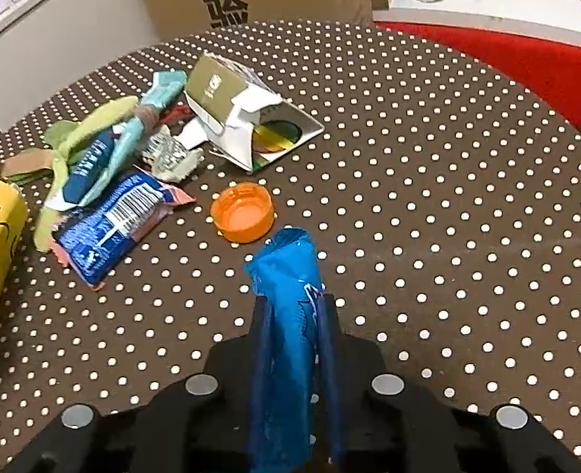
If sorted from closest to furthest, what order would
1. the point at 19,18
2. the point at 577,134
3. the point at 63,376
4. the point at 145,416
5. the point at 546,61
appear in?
the point at 145,416, the point at 63,376, the point at 577,134, the point at 19,18, the point at 546,61

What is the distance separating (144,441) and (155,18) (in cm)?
96.9

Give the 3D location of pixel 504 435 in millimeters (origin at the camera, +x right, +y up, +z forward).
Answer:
(41, -39, 63)

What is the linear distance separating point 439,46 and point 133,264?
0.263 meters

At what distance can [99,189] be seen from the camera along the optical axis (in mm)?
211

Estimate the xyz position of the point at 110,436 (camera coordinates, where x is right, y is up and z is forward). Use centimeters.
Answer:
(-3.7, -4.2, 7.1)

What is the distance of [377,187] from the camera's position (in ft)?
0.658

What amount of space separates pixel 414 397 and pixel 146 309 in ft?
0.471

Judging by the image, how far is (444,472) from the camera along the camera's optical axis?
56 millimetres

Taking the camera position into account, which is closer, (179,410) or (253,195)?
(179,410)

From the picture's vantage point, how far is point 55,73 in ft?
2.151

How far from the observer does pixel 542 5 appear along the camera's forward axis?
0.894 m

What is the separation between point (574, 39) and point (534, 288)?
1.088m

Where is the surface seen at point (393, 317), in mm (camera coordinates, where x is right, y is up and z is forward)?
(42, -33, 159)

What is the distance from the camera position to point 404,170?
0.667 ft

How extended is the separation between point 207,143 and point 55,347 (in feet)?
0.503

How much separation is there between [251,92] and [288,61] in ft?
0.373

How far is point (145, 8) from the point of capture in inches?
31.85

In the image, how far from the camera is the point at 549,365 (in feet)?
0.424

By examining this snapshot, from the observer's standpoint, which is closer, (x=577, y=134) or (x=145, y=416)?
(x=145, y=416)

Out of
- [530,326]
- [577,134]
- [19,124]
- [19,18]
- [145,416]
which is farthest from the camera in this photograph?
[19,18]

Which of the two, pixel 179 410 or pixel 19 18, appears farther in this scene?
pixel 19 18

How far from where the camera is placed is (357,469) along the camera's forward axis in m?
0.069
